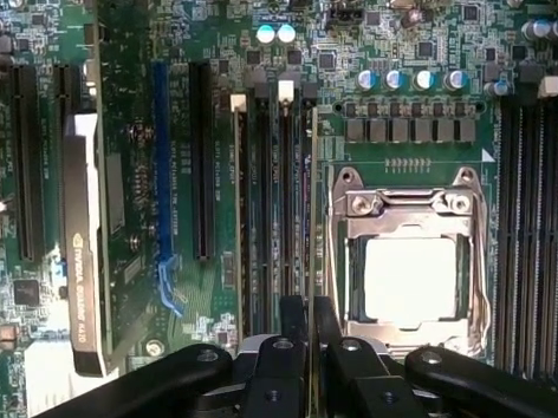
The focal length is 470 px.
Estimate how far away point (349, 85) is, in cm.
21.6
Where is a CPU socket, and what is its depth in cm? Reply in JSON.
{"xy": [409, 246], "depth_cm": 21.5}
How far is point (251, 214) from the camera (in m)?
0.216
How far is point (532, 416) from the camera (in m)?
0.080
